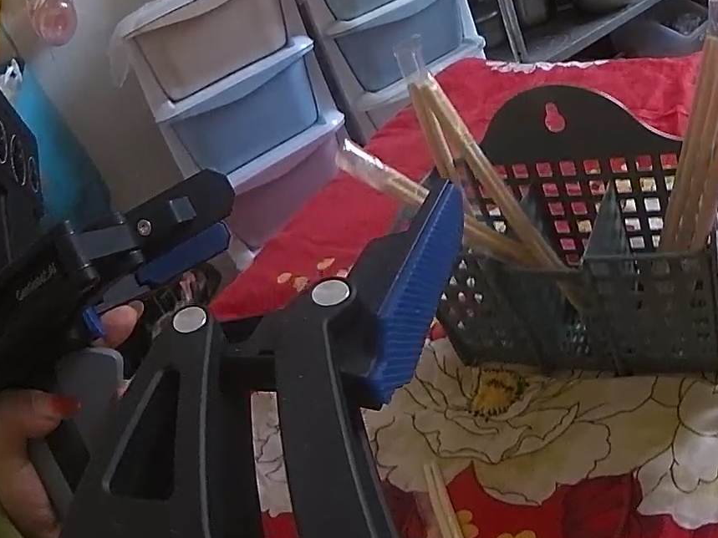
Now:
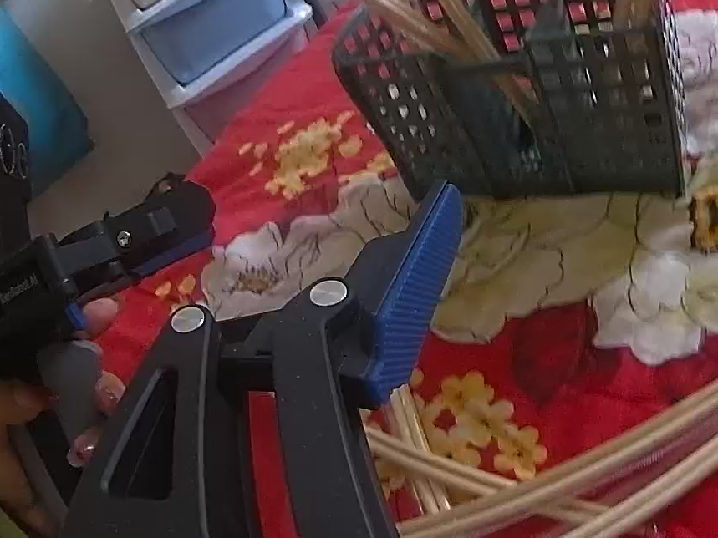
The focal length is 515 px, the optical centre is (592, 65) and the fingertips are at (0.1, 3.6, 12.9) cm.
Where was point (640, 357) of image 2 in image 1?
[680, 523]
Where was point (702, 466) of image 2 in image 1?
out of view
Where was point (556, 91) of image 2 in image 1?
[610, 297]
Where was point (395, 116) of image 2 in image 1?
[450, 297]
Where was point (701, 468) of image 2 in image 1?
out of view
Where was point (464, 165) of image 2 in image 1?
[515, 340]
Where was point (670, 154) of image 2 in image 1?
[712, 343]
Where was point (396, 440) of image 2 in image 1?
out of view
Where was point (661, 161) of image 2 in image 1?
[703, 350]
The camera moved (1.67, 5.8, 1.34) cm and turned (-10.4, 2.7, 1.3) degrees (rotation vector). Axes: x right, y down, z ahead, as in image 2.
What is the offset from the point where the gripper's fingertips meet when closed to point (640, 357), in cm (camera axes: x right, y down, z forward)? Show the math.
Same point in image 1: (680, 523)
Lens distortion: too large to triangulate
Estimated depth ≈ 19.1 cm
Right of the camera ≈ 2.0 cm
Down from the camera ≈ 12.3 cm
Offset = (right, down, depth) − fingertips = (2.0, 12.3, 19.1) − (0.1, 3.6, 12.9) = (1.9, 8.7, 6.2) cm
If I closed now, would that point be between the fingertips? no
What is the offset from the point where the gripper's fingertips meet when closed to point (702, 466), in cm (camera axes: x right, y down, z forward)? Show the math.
Same point in image 1: out of view, so can't triangulate
Estimated depth ≈ 14.0 cm
Right of the camera ≈ 3.9 cm
Down from the camera ≈ 14.4 cm
Offset = (right, down, depth) − fingertips = (3.9, 14.4, 14.0) − (0.1, 3.6, 12.9) = (3.8, 10.8, 1.1) cm
If I closed now, would that point be between the fingertips? no
